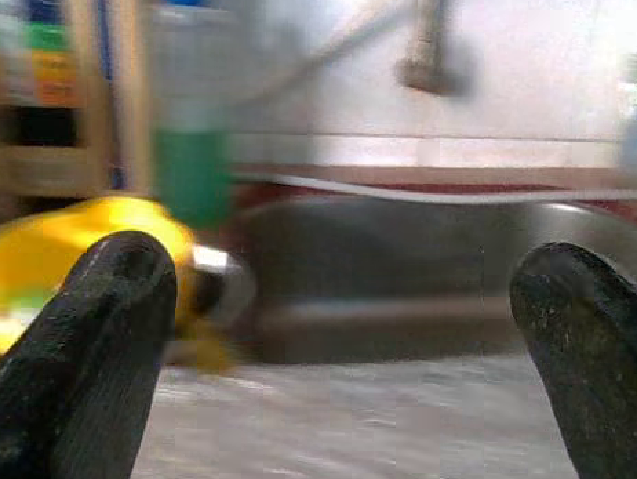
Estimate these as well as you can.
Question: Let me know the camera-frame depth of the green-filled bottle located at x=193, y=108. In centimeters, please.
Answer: 42.5 cm

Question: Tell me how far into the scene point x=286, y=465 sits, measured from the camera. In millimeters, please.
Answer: 217 mm

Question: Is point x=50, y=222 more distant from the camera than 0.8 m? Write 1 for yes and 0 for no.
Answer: 0

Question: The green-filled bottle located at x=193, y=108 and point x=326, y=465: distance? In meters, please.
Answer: 0.298 m

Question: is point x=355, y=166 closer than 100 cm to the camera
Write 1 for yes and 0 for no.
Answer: 1

